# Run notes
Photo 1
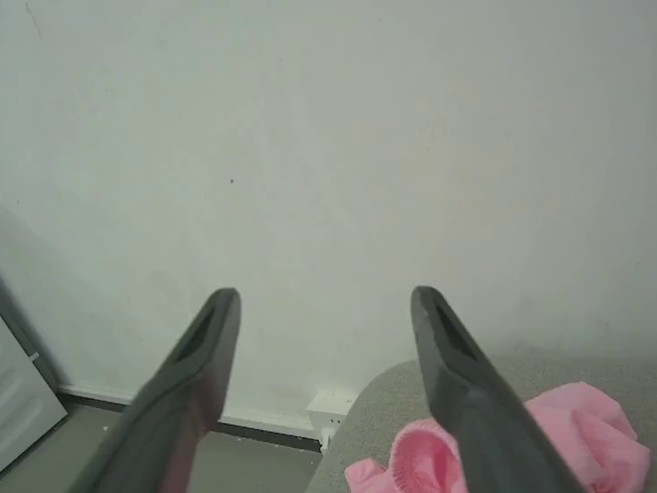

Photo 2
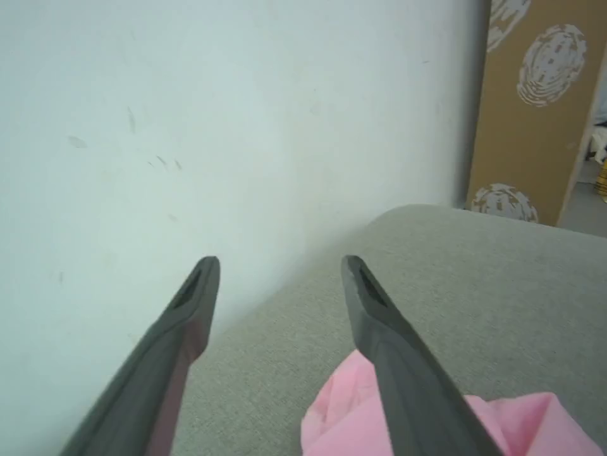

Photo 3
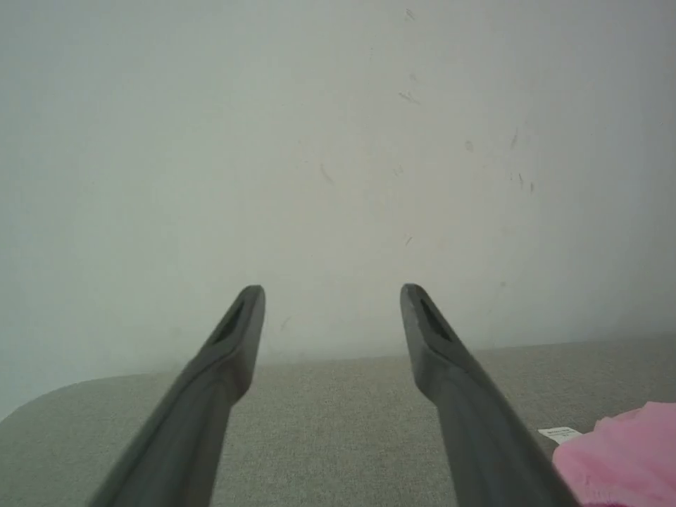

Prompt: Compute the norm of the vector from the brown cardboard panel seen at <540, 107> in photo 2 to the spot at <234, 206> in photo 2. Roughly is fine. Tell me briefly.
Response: ~82 cm

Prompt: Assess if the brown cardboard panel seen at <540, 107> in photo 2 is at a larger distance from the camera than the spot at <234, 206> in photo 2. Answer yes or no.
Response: yes

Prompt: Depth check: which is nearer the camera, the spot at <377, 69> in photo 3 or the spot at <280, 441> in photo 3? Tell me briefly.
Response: The spot at <280, 441> in photo 3 sits closer.

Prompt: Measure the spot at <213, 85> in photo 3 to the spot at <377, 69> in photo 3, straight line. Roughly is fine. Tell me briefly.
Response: About 21 cm apart.

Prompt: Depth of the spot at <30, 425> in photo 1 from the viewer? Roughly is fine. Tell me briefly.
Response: Roughly 109 cm.

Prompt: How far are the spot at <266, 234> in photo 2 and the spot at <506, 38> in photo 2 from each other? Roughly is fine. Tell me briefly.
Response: Around 77 cm.

